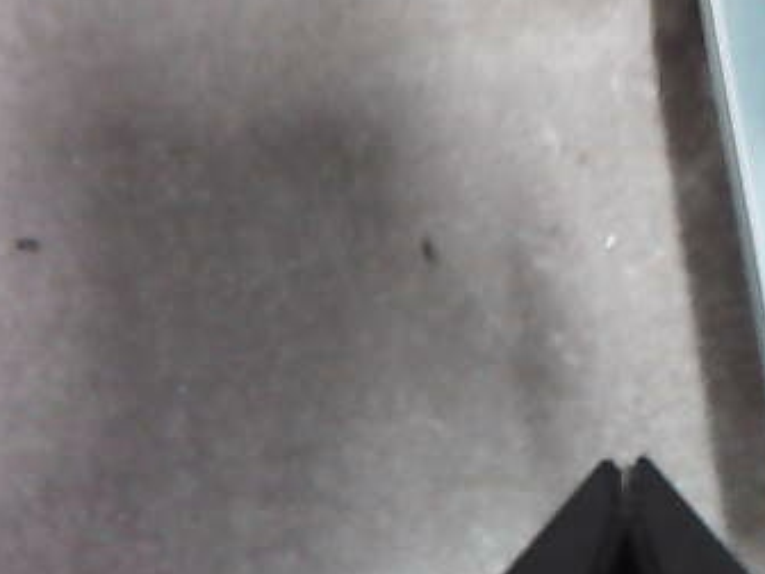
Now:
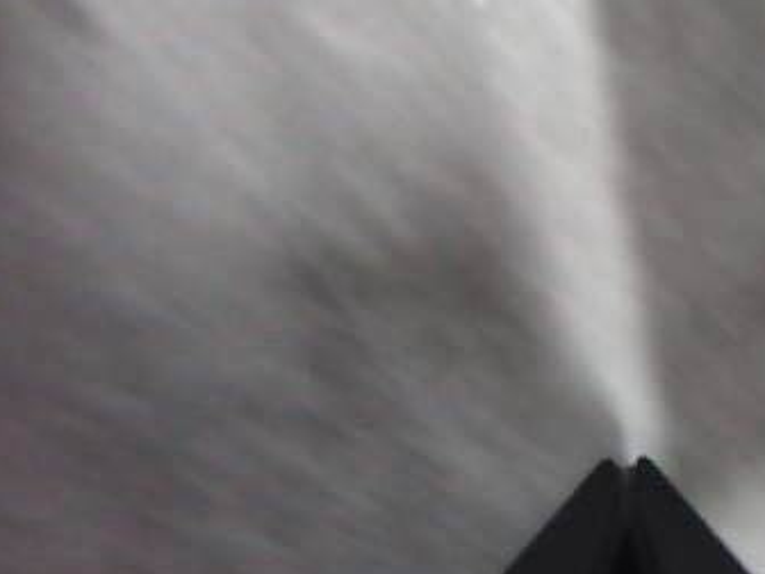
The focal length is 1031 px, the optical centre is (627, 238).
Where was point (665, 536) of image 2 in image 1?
on the gripper
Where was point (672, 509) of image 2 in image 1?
on the gripper
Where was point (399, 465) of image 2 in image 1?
[562, 475]
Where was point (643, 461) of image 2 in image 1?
on the gripper
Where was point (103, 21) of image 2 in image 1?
[442, 256]
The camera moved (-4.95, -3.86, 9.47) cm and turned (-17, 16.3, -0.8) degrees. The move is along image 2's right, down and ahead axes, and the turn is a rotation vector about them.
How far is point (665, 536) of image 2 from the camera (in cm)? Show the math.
Match in image 1: it moves with the camera, so can't triangulate
Estimated depth ≈ 9.8 cm
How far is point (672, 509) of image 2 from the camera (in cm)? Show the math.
Match in image 1: it moves with the camera, so can't triangulate
Estimated depth ≈ 10.4 cm
